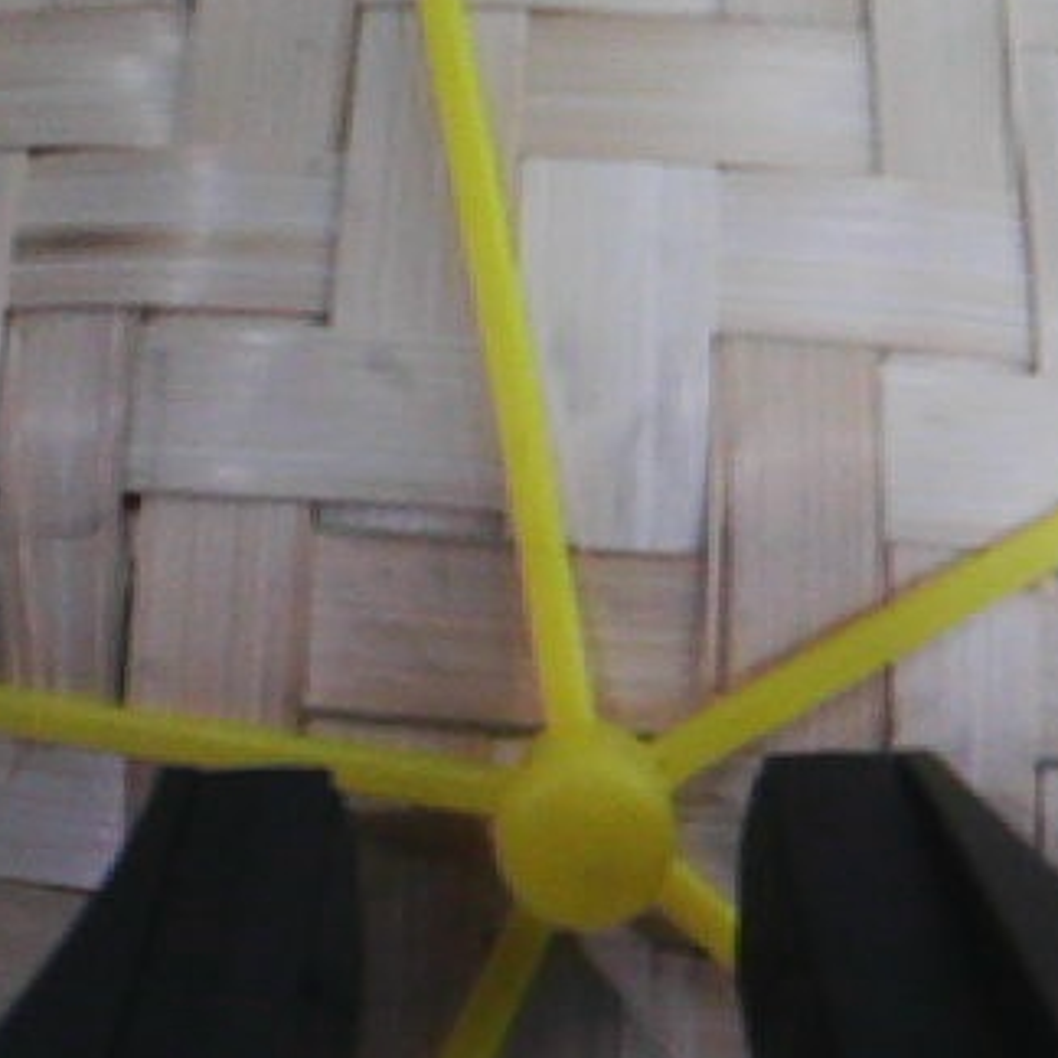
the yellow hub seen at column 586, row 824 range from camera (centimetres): 12.5
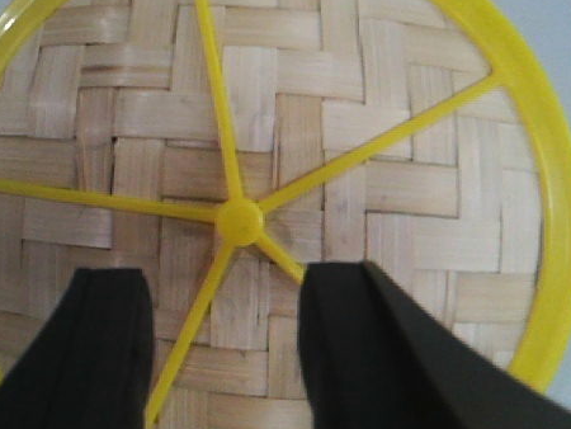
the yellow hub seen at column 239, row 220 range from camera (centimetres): 18.6
